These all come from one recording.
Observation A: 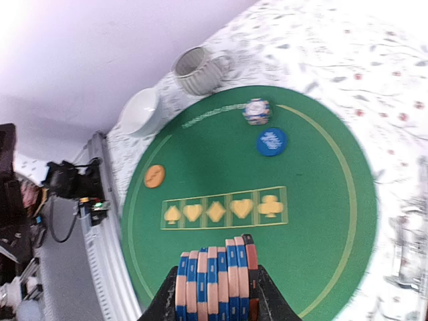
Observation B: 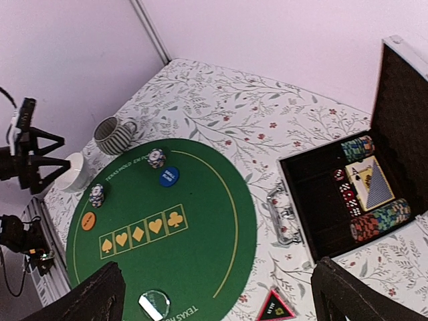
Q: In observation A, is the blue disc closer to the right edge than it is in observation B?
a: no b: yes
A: b
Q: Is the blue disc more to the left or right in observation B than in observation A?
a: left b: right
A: a
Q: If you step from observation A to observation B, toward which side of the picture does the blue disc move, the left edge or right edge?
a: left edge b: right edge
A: a
